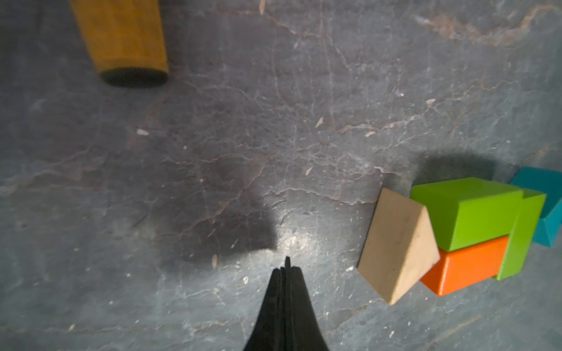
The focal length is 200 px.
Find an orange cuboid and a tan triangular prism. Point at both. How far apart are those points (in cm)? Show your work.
Orange cuboid: pixel (465, 266), depth: about 12.4 cm
Tan triangular prism: pixel (401, 251), depth: about 11.0 cm
Difference across the image: about 5.1 cm
Depth difference = 12.4 - 11.0 = 1.4 cm
Straight-line distance = sqrt(difference across the image^2 + depth difference^2) = sqrt(5.1^2 + 1.4^2) = 5.3 cm
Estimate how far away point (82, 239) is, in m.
0.082
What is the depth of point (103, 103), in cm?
7.4
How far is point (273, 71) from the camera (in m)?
0.090
